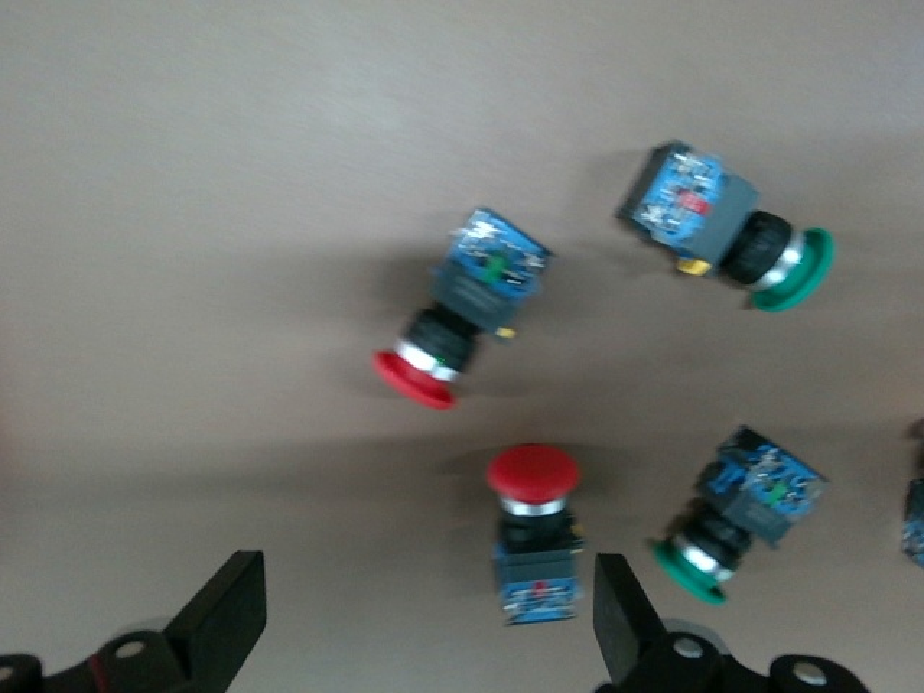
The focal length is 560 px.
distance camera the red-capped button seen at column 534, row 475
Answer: 24.4 centimetres
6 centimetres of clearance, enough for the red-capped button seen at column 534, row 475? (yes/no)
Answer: Yes
